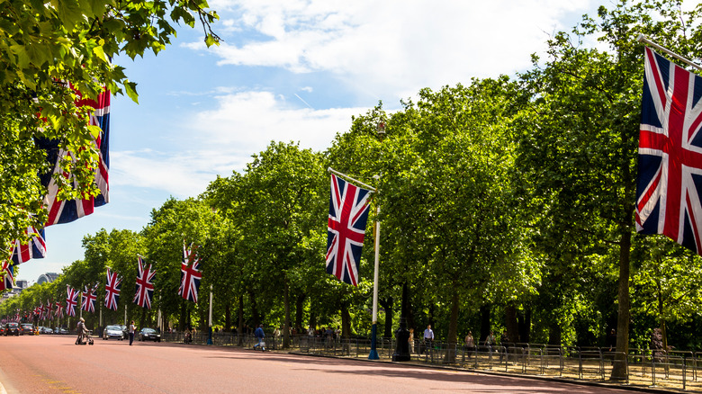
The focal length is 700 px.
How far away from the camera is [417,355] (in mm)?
38219

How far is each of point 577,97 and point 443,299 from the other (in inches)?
618

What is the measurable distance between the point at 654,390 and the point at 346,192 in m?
15.4

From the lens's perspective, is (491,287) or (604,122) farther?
(491,287)

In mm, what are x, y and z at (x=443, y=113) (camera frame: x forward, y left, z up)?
(41969, -5554, 5012)

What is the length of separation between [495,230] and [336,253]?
7209mm

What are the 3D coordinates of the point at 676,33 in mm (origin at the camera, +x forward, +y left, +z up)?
(25516, -11909, 5979)

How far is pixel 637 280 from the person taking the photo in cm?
3772

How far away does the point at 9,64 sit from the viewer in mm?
7297

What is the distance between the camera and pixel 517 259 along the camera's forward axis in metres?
30.7

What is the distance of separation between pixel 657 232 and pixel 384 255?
2468 cm

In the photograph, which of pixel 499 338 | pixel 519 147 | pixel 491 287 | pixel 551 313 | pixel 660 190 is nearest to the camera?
pixel 660 190

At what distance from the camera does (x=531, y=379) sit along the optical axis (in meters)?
24.0

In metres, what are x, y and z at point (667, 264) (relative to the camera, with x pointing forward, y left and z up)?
(34.06, -15.46, -3.32)

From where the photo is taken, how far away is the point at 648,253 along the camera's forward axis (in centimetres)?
2514

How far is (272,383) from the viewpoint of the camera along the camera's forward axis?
1619cm

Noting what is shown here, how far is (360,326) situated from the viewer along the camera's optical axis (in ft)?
247

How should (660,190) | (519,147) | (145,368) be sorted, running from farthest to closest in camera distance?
(519,147)
(145,368)
(660,190)

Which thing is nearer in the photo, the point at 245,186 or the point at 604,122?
the point at 604,122

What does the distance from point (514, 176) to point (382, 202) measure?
28.7ft

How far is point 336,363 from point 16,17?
24.9 m

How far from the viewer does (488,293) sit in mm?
32562

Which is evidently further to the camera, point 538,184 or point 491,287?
point 491,287
